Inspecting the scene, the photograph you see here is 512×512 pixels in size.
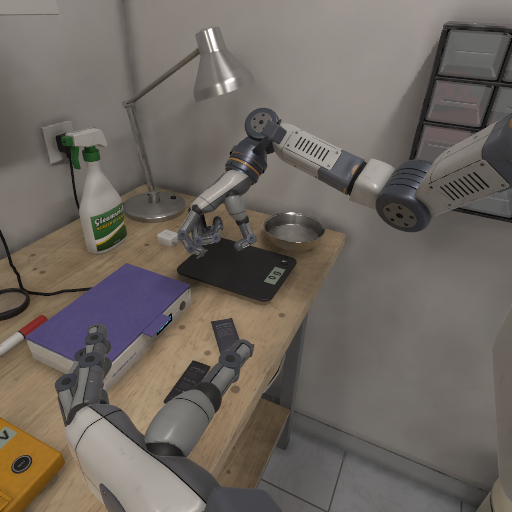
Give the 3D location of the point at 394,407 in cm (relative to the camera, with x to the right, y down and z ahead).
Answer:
(44.6, 48.8, 126.7)

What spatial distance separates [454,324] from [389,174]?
63.3 centimetres

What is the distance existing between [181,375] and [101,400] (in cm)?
31.4

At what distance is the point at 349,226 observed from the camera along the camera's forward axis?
1.026 meters

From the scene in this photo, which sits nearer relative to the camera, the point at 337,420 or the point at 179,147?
the point at 179,147

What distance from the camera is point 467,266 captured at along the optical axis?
3.099ft

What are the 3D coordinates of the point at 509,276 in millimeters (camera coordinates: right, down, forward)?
(588, 48, 914)

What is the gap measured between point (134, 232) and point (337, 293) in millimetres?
589

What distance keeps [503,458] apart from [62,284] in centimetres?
77.8

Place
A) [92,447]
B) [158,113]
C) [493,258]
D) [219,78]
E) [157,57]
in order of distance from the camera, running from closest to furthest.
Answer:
[92,447], [219,78], [493,258], [157,57], [158,113]

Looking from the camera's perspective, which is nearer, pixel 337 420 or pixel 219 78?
pixel 219 78

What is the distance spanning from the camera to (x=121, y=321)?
2.092 feet

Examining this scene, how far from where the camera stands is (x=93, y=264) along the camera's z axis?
86.1 cm

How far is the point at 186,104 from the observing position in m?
1.058

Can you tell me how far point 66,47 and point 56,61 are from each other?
43mm

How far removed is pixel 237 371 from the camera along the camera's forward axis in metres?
0.285

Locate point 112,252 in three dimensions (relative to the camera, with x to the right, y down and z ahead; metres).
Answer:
(-0.329, -0.008, 0.904)

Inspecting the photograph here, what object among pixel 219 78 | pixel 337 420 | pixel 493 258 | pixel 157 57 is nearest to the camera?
pixel 219 78

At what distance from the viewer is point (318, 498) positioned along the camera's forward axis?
4.352 ft

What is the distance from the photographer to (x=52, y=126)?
2.940 ft

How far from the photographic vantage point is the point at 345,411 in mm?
1376

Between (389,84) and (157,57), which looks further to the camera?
(157,57)

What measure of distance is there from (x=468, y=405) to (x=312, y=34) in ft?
3.527
